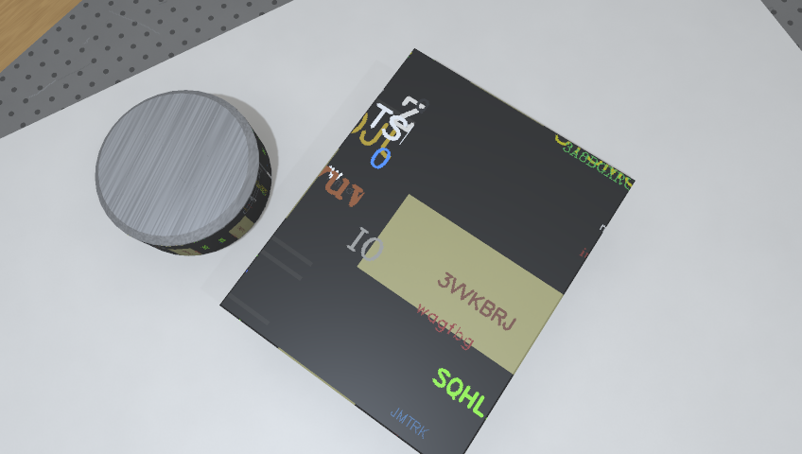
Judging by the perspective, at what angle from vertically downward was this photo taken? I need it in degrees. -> 14
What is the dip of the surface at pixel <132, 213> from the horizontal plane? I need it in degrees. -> 0
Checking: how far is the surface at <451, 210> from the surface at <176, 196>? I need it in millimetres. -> 139
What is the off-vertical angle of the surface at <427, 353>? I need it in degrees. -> 90
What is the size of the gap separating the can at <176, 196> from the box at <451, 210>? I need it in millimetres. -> 31
